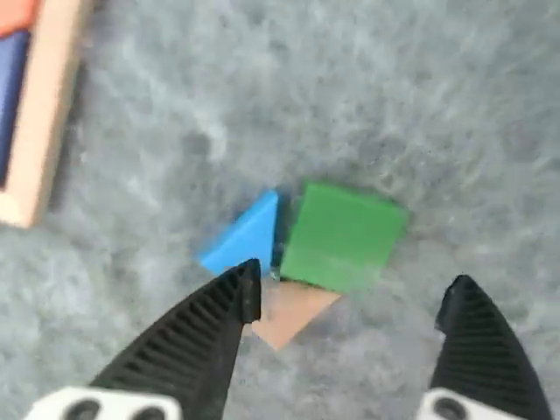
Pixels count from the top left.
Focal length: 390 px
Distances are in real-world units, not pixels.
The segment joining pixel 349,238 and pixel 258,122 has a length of 4.9 cm.
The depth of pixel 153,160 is 13.2 cm.
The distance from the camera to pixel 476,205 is 13.9 cm.
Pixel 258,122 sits 12.8 cm from the camera.
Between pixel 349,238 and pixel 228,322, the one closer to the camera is pixel 228,322.
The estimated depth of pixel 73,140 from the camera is 13.0 cm.
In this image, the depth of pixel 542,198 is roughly 13.9 cm.
